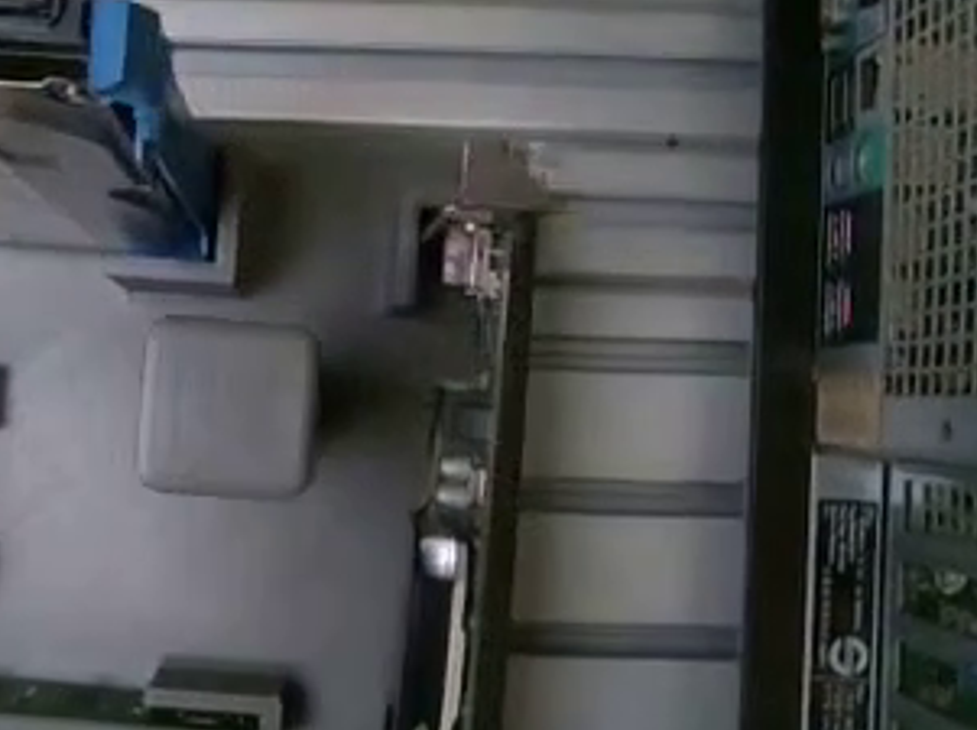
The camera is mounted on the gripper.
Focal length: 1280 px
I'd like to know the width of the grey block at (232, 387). 2.7 centimeters
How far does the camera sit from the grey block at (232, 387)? 20.5 centimeters
